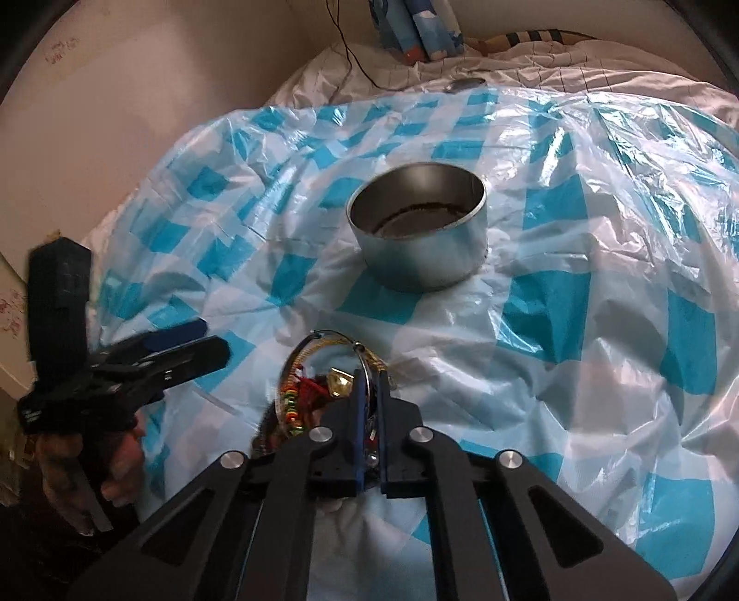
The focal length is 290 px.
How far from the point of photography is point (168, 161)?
0.30m

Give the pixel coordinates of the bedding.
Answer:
(531, 60)

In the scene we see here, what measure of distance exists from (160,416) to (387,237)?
27.1cm

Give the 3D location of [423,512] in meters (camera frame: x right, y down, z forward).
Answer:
(0.024, 0.093, 0.105)

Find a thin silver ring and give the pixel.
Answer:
(365, 370)

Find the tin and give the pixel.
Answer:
(418, 231)

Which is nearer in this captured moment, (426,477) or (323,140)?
(426,477)

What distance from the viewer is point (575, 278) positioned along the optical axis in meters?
0.13

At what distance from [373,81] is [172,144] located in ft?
1.97

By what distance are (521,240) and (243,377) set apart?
0.23m

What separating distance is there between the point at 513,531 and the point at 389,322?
142 millimetres

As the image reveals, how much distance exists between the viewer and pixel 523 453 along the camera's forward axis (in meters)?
0.11

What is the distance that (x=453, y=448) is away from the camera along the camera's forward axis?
0.236ft

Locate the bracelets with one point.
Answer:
(319, 389)

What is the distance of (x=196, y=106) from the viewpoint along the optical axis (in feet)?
1.84

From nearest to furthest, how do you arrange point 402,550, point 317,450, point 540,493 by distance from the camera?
point 540,493 < point 317,450 < point 402,550

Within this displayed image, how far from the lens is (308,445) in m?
0.07

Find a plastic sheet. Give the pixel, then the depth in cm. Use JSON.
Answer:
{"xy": [578, 287], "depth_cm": 13.0}

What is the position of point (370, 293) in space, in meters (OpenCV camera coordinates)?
(-0.001, -0.012, 0.206)

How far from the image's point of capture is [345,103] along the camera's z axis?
602 mm

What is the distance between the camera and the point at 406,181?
217mm

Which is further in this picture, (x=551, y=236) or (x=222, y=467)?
(x=551, y=236)
